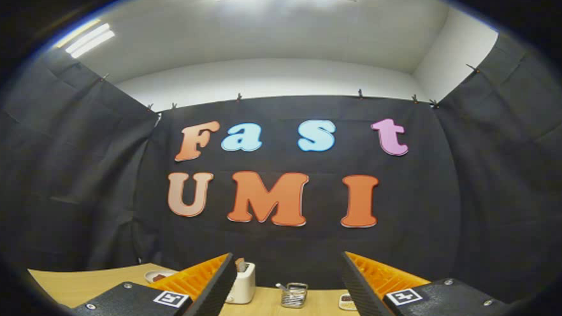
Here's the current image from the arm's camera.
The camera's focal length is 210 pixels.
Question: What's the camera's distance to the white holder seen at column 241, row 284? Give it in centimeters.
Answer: 61.0

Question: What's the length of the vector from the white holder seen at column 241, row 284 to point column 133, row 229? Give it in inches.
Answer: 32.5

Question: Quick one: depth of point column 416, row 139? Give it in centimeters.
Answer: 105.5

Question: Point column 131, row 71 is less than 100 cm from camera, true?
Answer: no

